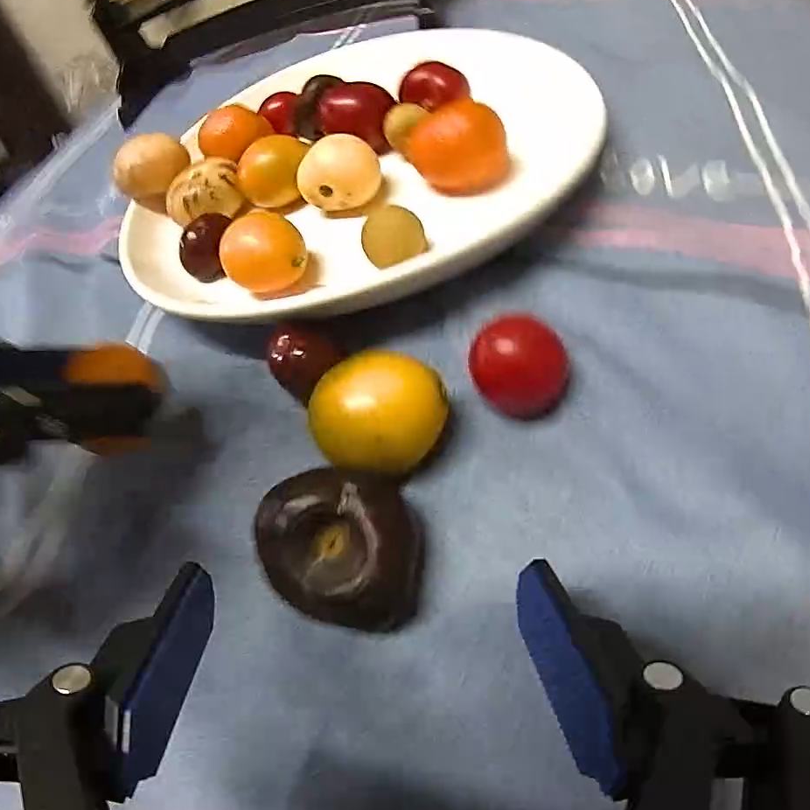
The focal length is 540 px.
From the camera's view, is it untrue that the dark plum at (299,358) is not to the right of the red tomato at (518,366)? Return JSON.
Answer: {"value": "no"}
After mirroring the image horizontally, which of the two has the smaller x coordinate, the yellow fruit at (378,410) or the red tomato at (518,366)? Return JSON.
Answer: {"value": "the red tomato"}
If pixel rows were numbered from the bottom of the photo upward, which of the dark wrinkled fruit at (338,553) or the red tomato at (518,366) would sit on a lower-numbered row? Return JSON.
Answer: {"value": "the dark wrinkled fruit"}
